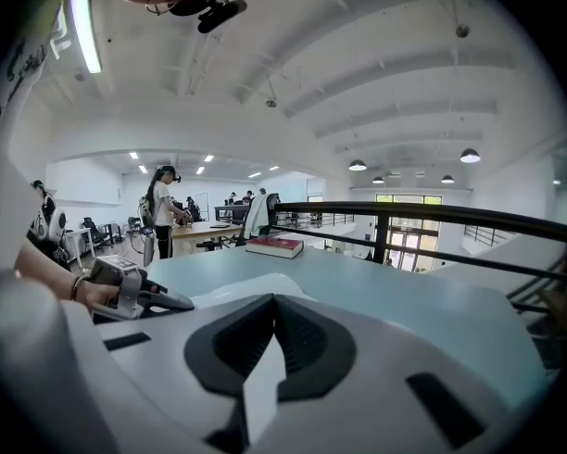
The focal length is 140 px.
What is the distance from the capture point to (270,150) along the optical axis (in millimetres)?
3698

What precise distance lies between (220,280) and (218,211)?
2.716 metres

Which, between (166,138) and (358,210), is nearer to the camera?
(358,210)

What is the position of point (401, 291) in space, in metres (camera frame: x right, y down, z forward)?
(0.361, 0.194, 0.334)

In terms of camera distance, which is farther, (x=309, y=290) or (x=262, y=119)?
(x=262, y=119)

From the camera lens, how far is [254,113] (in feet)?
10.135

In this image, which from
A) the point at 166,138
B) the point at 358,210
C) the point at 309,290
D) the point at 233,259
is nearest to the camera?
the point at 309,290

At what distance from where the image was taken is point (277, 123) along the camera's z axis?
3598mm

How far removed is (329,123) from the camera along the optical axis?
3934 mm

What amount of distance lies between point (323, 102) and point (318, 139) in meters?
1.681

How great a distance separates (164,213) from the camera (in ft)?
4.547

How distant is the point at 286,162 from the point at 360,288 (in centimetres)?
432.5

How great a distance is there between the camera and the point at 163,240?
1432mm

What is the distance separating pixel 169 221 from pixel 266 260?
1.595 m

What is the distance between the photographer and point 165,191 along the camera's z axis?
1.338 m

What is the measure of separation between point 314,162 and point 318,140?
36.06 inches

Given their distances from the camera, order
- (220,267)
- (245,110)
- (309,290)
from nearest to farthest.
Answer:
(309,290)
(220,267)
(245,110)

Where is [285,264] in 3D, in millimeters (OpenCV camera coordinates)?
(10, 159, 579)

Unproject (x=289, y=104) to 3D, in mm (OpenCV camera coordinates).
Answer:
(194, -3413, 3177)

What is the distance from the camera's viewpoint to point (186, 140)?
229.0 cm

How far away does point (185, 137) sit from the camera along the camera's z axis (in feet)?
7.420

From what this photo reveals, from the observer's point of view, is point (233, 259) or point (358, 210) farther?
point (358, 210)

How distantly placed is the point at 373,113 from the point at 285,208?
456.1 centimetres
